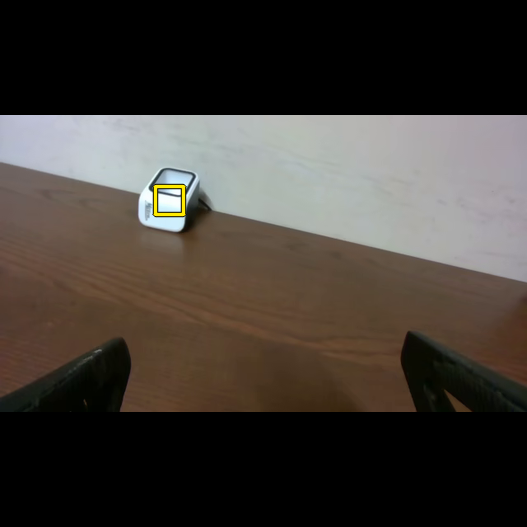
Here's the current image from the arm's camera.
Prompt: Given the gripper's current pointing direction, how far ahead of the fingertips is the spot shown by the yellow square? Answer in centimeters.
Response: about 40.9 cm

